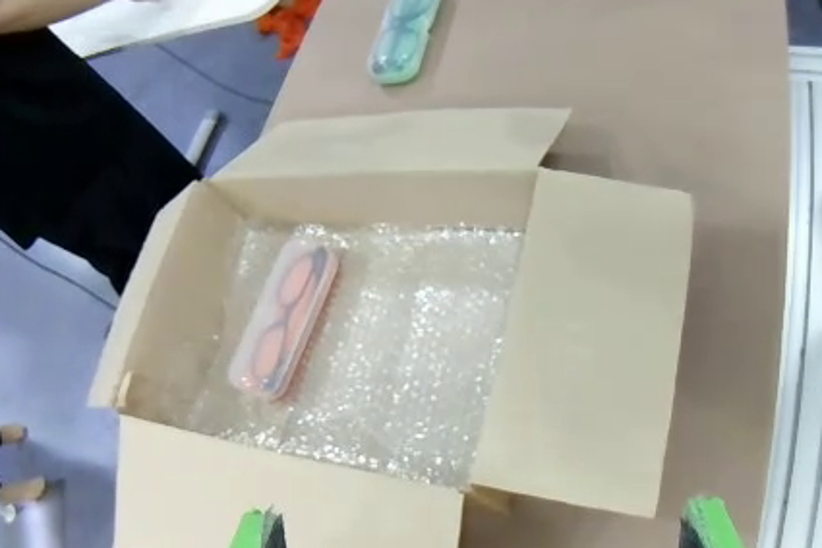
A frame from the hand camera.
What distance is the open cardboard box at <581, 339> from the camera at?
About 47.1cm.
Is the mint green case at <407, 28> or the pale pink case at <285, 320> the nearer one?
The pale pink case.
